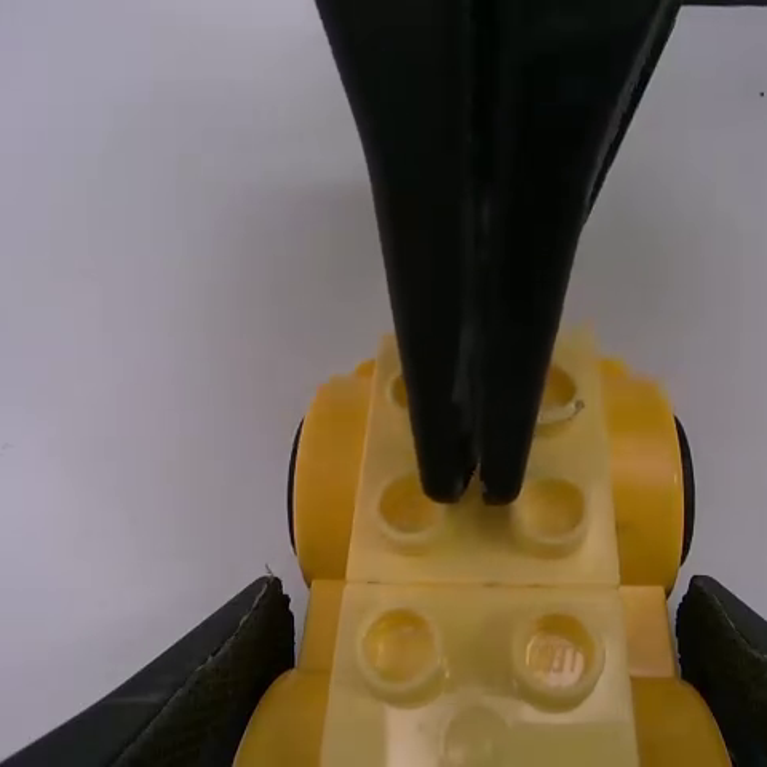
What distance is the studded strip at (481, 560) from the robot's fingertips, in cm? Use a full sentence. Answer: Right now, the studded strip at (481, 560) is 3.2 cm from the gripper tips.
